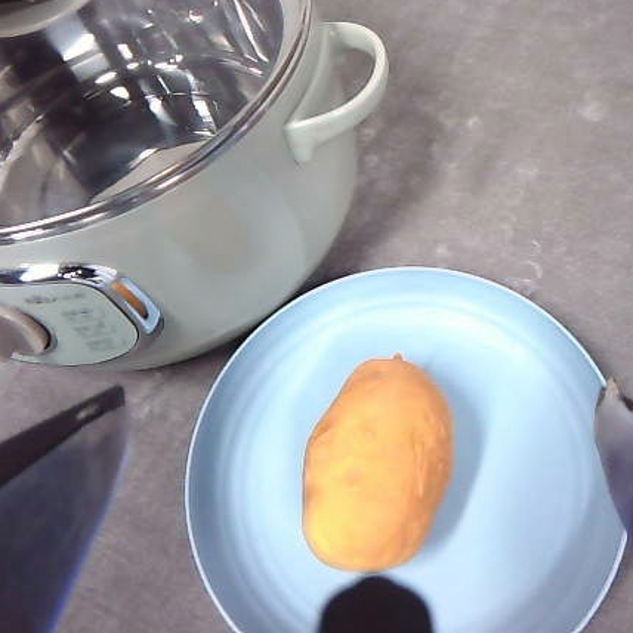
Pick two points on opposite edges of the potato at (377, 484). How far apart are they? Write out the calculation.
True size ~ 8.7 cm
Edge pixels: (377, 360), (377, 570)
Apparent size = 570 - 360 = 210 px
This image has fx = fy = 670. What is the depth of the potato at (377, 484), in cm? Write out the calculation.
Distance from the camera = focal length * true size / apparent size = 670 * 8.7 / 210 = 27.8 cm
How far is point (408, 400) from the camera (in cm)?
28.2
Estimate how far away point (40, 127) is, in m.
0.416
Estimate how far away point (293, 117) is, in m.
0.295
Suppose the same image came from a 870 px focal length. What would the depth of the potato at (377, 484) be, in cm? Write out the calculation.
Distance from the camera = focal length * true size / apparent size = 870 * 8.7 / 210 = 36.0 cm
